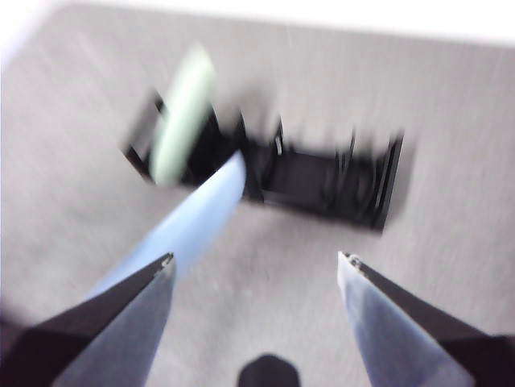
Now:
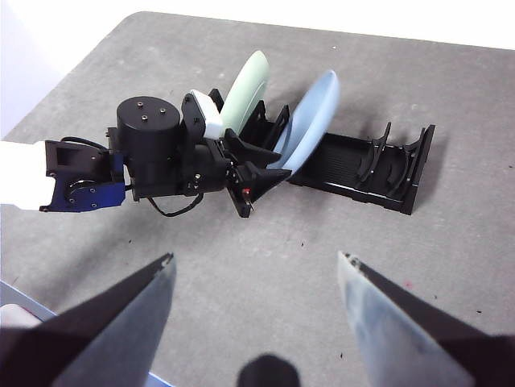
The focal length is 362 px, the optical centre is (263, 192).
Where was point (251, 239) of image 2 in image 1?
[210, 275]
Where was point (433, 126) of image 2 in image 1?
[401, 135]
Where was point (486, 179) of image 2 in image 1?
[459, 189]
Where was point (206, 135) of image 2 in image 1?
moved
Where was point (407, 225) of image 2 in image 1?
[379, 247]
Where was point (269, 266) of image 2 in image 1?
[233, 306]
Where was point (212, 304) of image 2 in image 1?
[171, 356]
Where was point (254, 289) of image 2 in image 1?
[217, 334]
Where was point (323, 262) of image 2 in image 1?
[291, 297]
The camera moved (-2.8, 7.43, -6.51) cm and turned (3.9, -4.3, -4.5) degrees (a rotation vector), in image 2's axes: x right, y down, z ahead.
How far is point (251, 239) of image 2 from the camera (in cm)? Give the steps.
Same point in image 1: (210, 275)
Lens distortion: small
Corrected for the turn = (210, 275) rotated by (-3.9, 4.3, 4.5) degrees = (229, 297)
Parallax in y = 297 - 239 = 58 px
Pixels from centre = 297 - 192 = 105 px
Depth = (focal length * move down - pixels from centre * move ahead) / parallax = (362 * 7.43 - 105 * (-6.51)) / 58 = (2689.66 - (-683.55)) / 58 = 3373.21 / 58 = 58.2 cm
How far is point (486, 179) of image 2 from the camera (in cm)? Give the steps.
Same point in image 1: (459, 189)
Lens distortion: small
Corrected for the turn = (459, 189) rotated by (-3.9, 4.3, 4.5) degrees = (495, 231)
Parallax in y = 231 - 179 = 52 px
Pixels from centre = 231 - 192 = 39 px
Depth = (focal length * move down - pixels from centre * move ahead) / parallax = (362 * 7.43 - 39 * (-6.51)) / 52 = (2689.66 - (-253.89)) / 52 = 2943.55 / 52 = 56.6 cm
